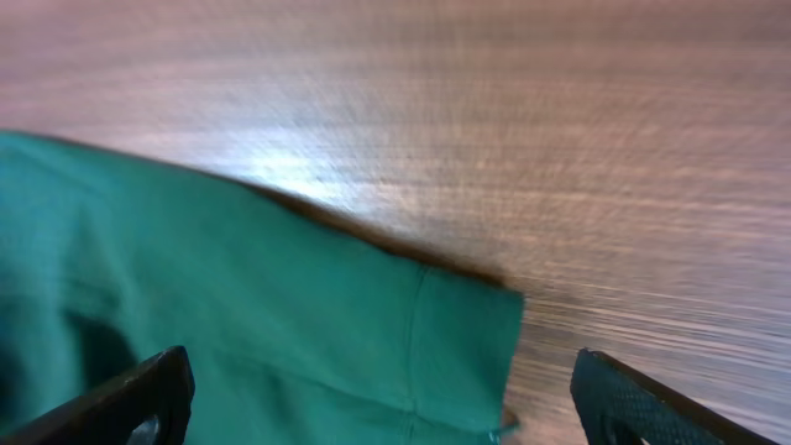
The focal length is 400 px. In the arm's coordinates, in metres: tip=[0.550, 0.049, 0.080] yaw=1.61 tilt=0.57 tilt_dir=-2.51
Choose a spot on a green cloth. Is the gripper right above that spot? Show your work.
Green cloth: at (350, 344)
Where the gripper would land: (457, 307)
Offset right in the image ≈ -0.051 m
Offset up in the image ≈ -0.021 m
Image right, in the arm's axes = (cos(yaw), sin(yaw)) = (cos(1.61), sin(1.61)) = (-0.039, 0.999)
Image up, in the arm's axes = (-sin(yaw), cos(yaw)) = (-0.999, -0.039)
Move = offset right × image right + offset up × image up = -0.051 × (-0.039, 0.999) + (-0.021) × (-0.999, -0.039) = (0.023, -0.050) m
Goal = tip + move = (0.550, 0.049) + (0.023, -0.050) = (0.573, -0.001) m
Length of the move = √(0.023² + (-0.050)²) = 0.055 m
Lined up (within 0.02 m)? 0.055 ≥ 0.02, so no
